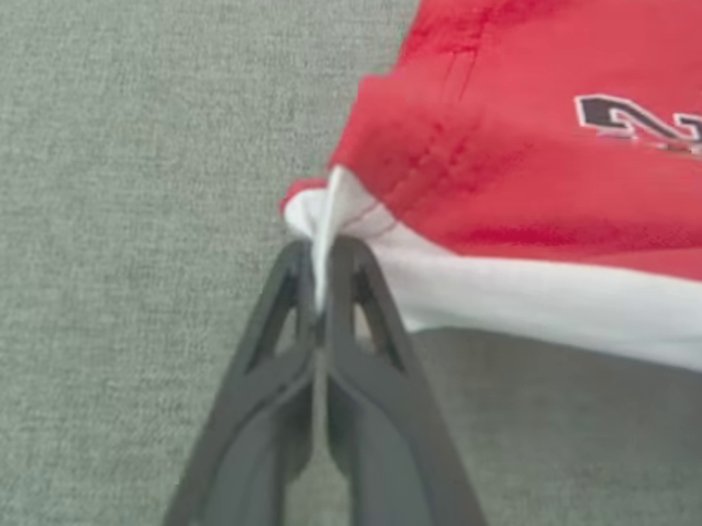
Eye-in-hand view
**Report the depth value at the point at x=236, y=37. I need it in centimetres. Leave out the unit.**
20.5

**From where this photo was taken, how far away is the point at x=111, y=209, in centimetres? Leave out the unit.**
16.9

**Say the depth of the point at x=108, y=392. I need it in centimetres. Leave out the unit.**
14.8

**I need to know which of the point at x=252, y=236 and the point at x=36, y=407 is farther from the camera.**
point at x=252, y=236

**How far back from the lens is the point at x=49, y=312, in centimetres? Leave out the unit.**
15.5

